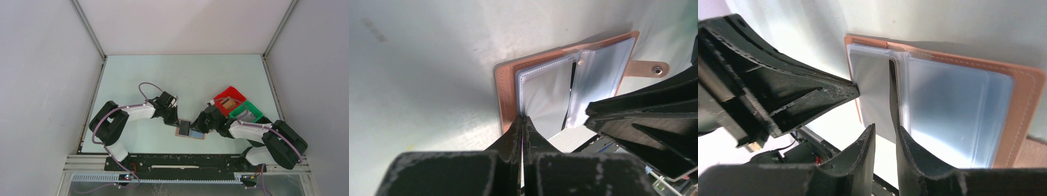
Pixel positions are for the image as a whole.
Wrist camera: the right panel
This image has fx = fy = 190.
Where does the upright grey sleeve at x=872, y=89 sit, left or right, with respect to the gripper? Answer: Left.
What depth does the camera see the upright grey sleeve at x=872, y=89 at? Answer: 0.181 metres.
